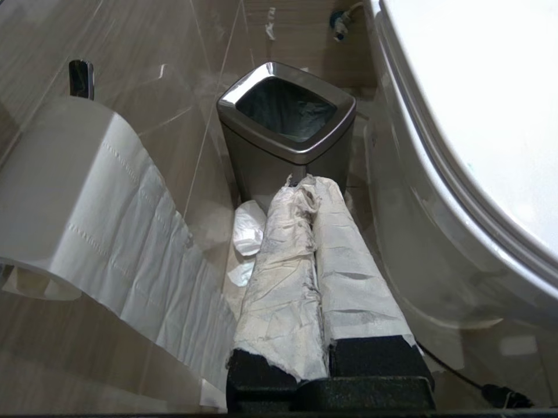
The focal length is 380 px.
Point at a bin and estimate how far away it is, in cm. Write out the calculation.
Position in the image: (286, 114)
Opposite edges: (227, 146), (354, 115)
Size in pixels = sqrt((354 - 227)^2 + (146 - 115)^2) = 131 px
Physical size: about 24.7 cm
Depth = focal length * physical size / size in pixels = 380 * 24.7 / 131 = 71.6 cm
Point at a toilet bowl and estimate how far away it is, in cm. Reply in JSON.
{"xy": [503, 129], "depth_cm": 38.9}
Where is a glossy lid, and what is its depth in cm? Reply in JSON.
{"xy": [523, 65], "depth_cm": 43.2}
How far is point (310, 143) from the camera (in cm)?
61.9
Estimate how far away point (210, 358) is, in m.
0.417
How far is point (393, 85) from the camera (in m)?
0.496
